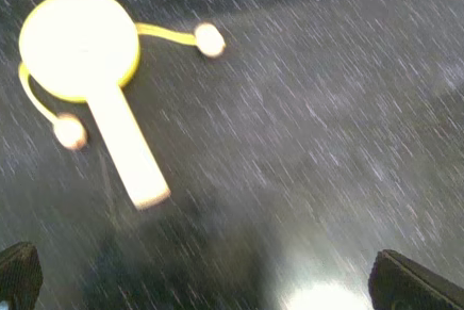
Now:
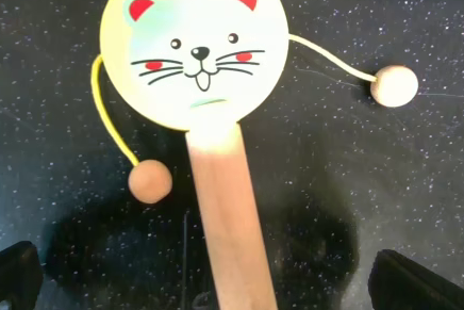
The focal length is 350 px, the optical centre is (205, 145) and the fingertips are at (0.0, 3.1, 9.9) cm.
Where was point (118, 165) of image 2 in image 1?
[49, 131]
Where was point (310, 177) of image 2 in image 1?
[178, 110]
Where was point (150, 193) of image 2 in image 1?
[70, 138]
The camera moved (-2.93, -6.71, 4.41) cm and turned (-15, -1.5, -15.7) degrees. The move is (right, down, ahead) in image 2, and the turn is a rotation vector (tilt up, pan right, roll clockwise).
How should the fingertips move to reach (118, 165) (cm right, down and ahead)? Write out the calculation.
In image 1: (49, 131)
Lens distortion: small
Without the rotation = (49, 131) rotated by (15, 1.5, 15.7) degrees = (73, -6)
Disparity in y = -6 - 165 = -171 px
Pixels from centre = -6 - 145 = -151 px
Depth = (focal length * move down - pixels from centre * move ahead) / disparity = (350 * (-6.71) - (-151) * 4.41) / (-171) = (-2348.5 - (-665.91)) / (-171) = -1682.59 / (-171) = 9.8 cm
Right of the camera = (x - centre x) * depth / focal length = (118 - 205) * 9.8 / 350 = -2.4 cm
Down from the camera = (y - centre y) * depth / focal length = (165 - 145) * 9.8 / 350 = 0.6 cm
Offset = (right, down, depth) - fingertips = (-2.4, 0.6, 9.8) - (0.0, 3.1, 9.9) = (-2.4, -2.5, -0.1) cm
Between the fingers? no
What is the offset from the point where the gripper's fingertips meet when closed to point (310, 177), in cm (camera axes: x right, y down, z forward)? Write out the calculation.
In image 1: (178, 110)
Lens distortion: small
Without the rotation = (178, 110) rotated by (15, 1.5, 15.7) degrees = (210, 9)
Disparity in y = 9 - 177 = -168 px
Pixels from centre = 9 - 145 = -136 px
Depth = (focal length * move down - pixels from centre * move ahead) / disparity = (350 * (-6.71) - (-136) * 4.41) / (-168) = (-2348.5 - (-599.76)) / (-168) = -1748.74 / (-168) = 10.4 cm
Right of the camera = (x - centre x) * depth / focal length = (310 - 205) * 10.4 / 350 = 3.1 cm
Down from the camera = (y - centre y) * depth / focal length = (177 - 145) * 10.4 / 350 = 1.0 cm
Offset = (right, down, depth) - fingertips = (3.1, 1.0, 10.4) - (0.0, 3.1, 9.9) = (3.1, -2.1, 0.5) cm
Between the fingers? maybe
